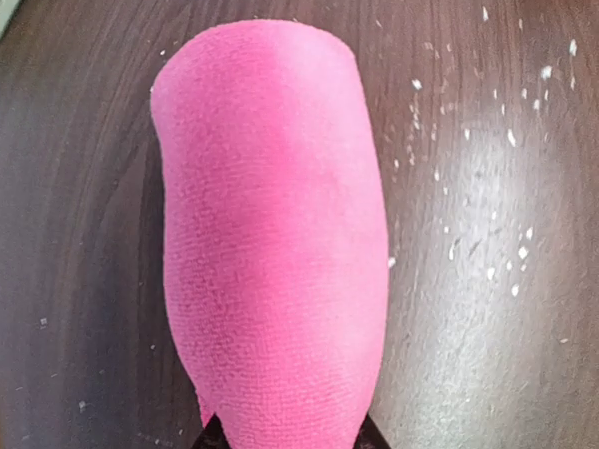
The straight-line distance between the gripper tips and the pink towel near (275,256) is 5.8 cm.
